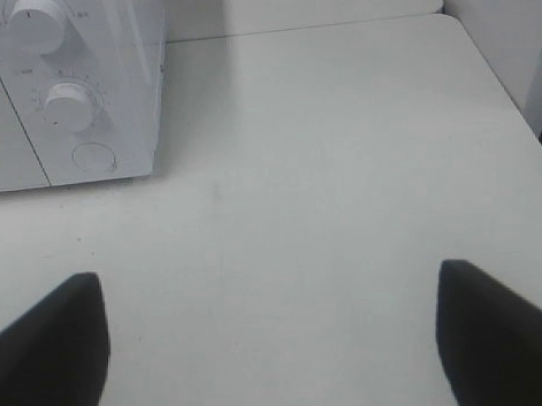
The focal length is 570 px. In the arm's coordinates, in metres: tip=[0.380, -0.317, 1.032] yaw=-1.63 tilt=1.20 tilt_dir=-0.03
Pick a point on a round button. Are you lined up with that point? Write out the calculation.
Round button: pixel (37, 18)
Going straight down, the gripper lands: below the image
Error right in the image ~ -0.148 m
Error up in the image ~ 0.281 m
Image right, in the arm's axes = (cos(yaw), sin(yaw)) = (cos(-1.63), sin(-1.63)) = (-0.059, -0.998)
Image up, in the arm's axes = (-sin(yaw), cos(yaw)) = (0.998, -0.059)
Move = error right * image right + error up * image up = -0.148 * (-0.059, -0.998) + 0.281 * (0.998, -0.059) = (0.289, 0.131) m
Goal = tip + move = (0.380, -0.317) + (0.289, 0.131) = (0.669, -0.186) m
Distance to move = sqrt(0.289**2 + 0.131**2) = 0.317 m
Lined up (within 0.02 m)? 0.317 >= 0.02, so no
